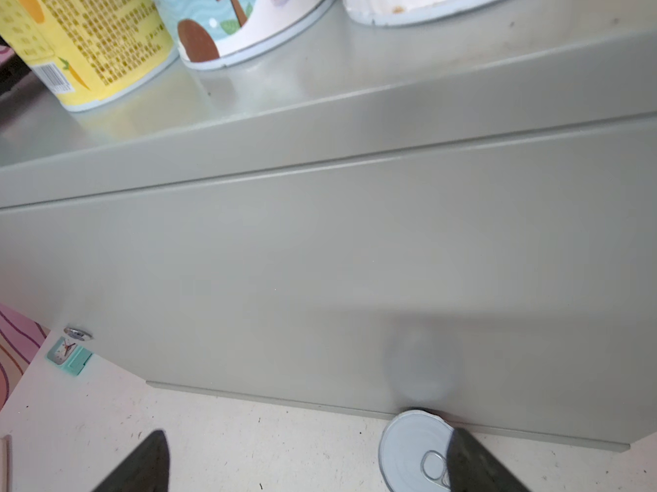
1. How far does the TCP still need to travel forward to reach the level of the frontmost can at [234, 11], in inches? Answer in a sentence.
The approach-axis offset between the TCP and the frontmost can at [234, 11] is 3.2 in.
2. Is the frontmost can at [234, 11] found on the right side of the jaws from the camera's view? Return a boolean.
false
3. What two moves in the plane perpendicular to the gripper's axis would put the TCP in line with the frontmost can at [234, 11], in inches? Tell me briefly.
It's 0.9 in to the left and 4.3 in up.
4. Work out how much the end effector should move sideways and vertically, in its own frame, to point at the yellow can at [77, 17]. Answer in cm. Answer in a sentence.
It's 8.6 cm to the left and 10.9 cm up in the gripper's frame.
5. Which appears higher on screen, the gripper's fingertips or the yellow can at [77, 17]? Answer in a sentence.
The yellow can at [77, 17] is higher in the 2D image.
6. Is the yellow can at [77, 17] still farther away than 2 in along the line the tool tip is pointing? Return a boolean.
true
